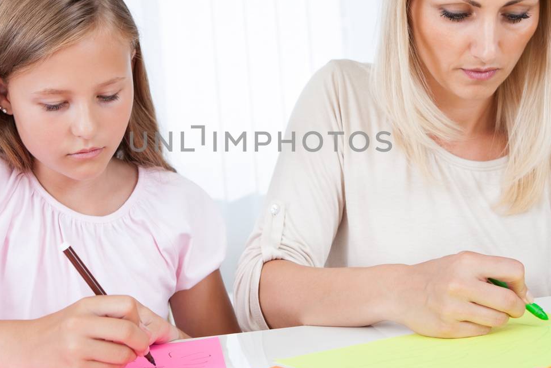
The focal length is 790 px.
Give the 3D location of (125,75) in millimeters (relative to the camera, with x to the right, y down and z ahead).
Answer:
(-203, -147, 1066)

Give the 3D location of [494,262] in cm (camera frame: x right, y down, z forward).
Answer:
(22, 8, 82)

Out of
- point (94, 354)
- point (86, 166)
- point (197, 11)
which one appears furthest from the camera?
point (197, 11)

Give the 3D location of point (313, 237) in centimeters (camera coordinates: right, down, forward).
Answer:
(5, 7, 113)

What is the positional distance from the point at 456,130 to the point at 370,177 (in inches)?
5.9

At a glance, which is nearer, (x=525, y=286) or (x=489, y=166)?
(x=525, y=286)

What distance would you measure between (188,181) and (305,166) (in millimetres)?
217

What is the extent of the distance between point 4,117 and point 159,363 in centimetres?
52

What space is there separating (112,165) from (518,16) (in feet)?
2.09

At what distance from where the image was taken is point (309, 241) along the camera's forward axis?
1.12 m

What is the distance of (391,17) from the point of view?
1140mm

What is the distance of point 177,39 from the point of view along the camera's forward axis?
2443mm

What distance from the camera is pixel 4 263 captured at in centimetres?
110

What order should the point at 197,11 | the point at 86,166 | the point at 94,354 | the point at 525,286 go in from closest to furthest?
the point at 94,354
the point at 525,286
the point at 86,166
the point at 197,11

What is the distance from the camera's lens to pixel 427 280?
85cm

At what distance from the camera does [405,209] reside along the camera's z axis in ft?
3.86

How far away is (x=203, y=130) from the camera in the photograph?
8.10 ft

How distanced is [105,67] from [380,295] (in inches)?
18.0

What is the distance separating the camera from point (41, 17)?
40.4 inches

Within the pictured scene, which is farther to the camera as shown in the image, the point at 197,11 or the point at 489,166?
the point at 197,11

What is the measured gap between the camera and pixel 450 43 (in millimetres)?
1084

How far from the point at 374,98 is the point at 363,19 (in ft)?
4.67

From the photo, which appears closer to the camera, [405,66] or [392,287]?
[392,287]
